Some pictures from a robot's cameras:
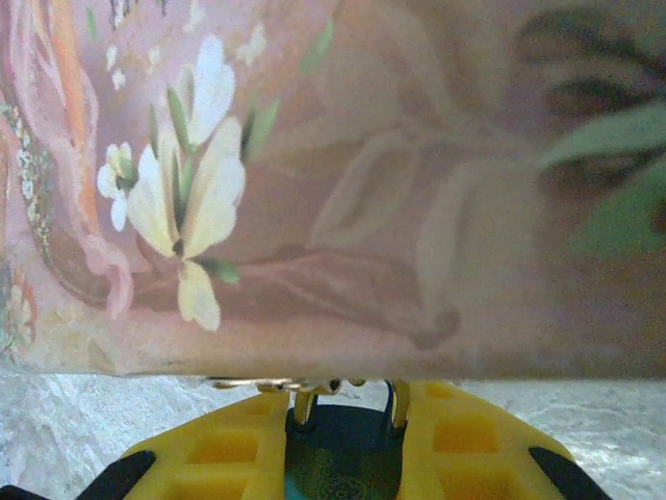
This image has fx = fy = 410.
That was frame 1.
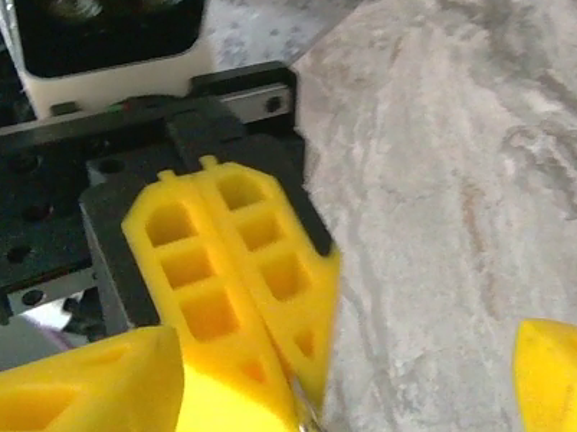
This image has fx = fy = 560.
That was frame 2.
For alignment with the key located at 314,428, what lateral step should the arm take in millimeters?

6 mm left to line up with the key located at 314,428.

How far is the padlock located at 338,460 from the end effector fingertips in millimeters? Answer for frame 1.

Estimated at 27 mm.

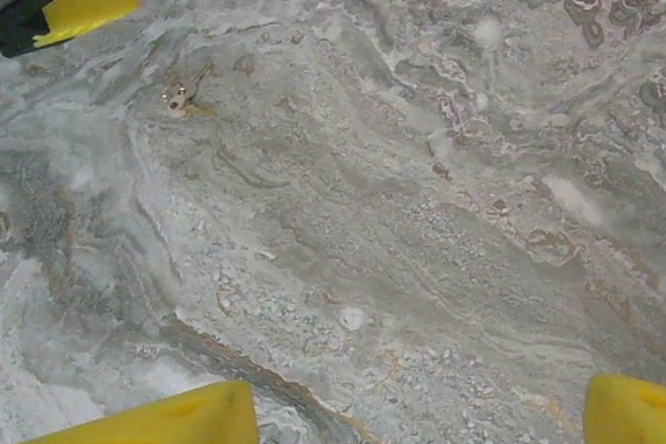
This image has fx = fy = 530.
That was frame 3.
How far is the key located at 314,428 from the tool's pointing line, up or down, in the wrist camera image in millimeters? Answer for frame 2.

You need 29 mm down.

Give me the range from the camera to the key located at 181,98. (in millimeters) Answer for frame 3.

306 mm or so.

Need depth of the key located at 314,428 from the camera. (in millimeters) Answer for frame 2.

Maybe 112 mm.

